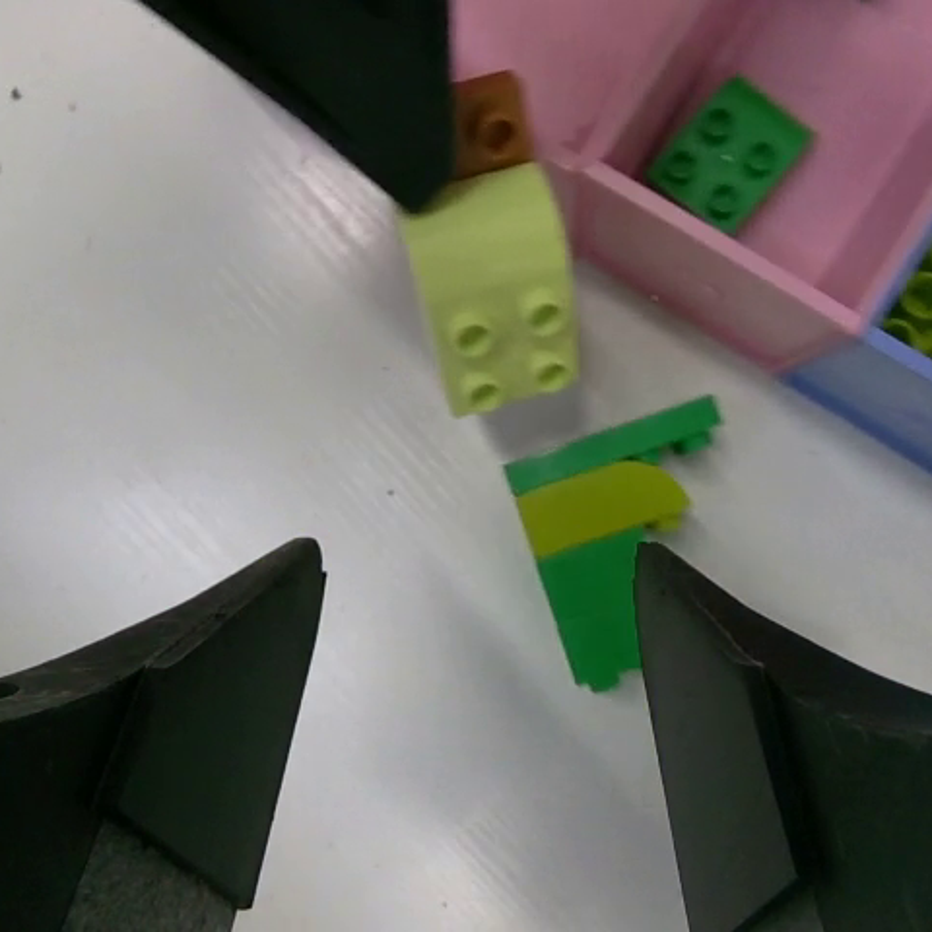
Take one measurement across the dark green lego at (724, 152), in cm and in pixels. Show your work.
True size ~ 3.1 cm
Opposite edges: (690, 123), (770, 191)
Size in pixels = sqrt((770 - 690)**2 + (191 - 123)**2) = 105 px
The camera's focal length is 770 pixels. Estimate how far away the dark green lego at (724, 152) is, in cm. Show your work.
Depth = focal length * true size / size in pixels = 770 * 3.1 / 105 = 22.7 cm
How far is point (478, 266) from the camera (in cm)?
15.5
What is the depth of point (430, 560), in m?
0.251
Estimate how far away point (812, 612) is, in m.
0.240
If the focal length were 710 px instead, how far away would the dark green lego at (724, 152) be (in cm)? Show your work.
Depth = focal length * true size / size in pixels = 710 * 3.1 / 105 = 21.0 cm
